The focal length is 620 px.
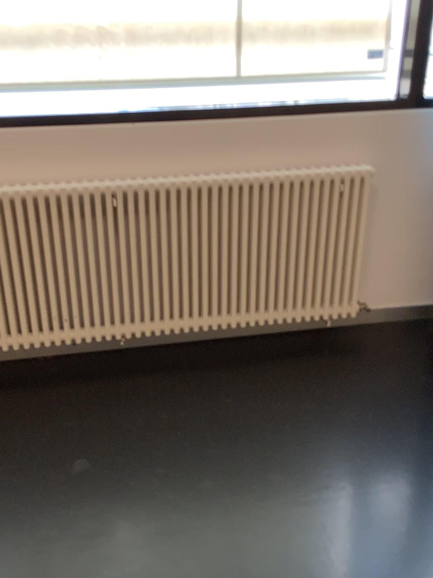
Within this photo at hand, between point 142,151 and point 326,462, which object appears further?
point 142,151

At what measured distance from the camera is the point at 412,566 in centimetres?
189

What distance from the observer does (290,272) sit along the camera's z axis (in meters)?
2.95

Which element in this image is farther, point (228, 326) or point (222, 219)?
point (228, 326)

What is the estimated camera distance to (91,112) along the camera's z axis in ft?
8.40

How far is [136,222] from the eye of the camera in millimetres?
2741

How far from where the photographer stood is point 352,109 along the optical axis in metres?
2.75

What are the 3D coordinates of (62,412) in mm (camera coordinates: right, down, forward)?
(-643, 513, 2583)

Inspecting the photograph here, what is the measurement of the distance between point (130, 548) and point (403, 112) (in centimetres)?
212

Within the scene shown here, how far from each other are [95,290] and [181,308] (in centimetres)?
41

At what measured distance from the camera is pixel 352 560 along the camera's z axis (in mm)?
1902

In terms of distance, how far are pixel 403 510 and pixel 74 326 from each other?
5.21 feet

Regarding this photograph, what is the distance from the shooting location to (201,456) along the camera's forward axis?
91.7 inches

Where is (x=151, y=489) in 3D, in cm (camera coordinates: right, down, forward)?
(-23, 69, 217)

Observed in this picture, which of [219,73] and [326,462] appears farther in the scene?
[219,73]

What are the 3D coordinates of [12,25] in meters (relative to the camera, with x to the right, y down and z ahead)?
(-0.83, -1.06, 2.45)

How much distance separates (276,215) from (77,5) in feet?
4.02

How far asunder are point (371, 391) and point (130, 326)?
112 centimetres

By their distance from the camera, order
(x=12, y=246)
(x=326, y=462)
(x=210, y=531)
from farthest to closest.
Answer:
(x=12, y=246), (x=326, y=462), (x=210, y=531)

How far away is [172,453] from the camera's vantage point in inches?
92.2

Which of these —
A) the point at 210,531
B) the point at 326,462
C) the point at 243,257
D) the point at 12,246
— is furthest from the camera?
the point at 243,257

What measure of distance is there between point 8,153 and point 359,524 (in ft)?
6.33

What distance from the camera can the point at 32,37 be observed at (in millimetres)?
2494
